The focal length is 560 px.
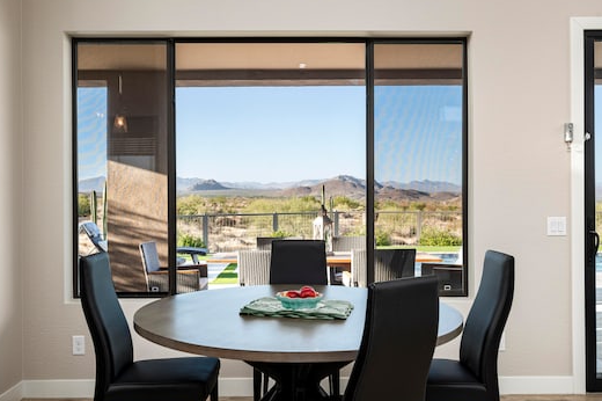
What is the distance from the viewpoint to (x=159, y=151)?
151 inches

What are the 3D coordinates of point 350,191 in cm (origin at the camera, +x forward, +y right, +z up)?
(390, 34, 6)

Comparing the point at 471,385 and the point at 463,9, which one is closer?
the point at 471,385

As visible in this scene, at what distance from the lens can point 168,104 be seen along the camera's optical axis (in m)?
3.82

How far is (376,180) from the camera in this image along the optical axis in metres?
3.88

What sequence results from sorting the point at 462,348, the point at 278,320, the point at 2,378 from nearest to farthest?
the point at 278,320 < the point at 462,348 < the point at 2,378

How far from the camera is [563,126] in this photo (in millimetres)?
3715

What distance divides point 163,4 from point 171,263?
172 centimetres

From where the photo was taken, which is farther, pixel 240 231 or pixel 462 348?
pixel 240 231

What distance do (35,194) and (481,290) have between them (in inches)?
110

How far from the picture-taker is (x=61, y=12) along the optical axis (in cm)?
364

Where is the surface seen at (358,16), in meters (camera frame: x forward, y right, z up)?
(3.69, 0.38, 1.20)

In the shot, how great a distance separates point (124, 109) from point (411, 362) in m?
2.77

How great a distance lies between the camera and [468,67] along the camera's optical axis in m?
3.81

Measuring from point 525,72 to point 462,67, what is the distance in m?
0.40

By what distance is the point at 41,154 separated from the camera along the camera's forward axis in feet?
12.0

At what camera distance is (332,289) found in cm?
307

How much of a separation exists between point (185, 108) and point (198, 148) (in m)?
0.29

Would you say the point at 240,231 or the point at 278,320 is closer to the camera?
the point at 278,320

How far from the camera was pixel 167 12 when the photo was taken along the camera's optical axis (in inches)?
144

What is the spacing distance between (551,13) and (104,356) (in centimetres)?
339

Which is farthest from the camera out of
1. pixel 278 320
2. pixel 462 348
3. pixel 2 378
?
pixel 2 378

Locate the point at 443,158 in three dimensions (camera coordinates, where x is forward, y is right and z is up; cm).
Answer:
(388, 98, 29)
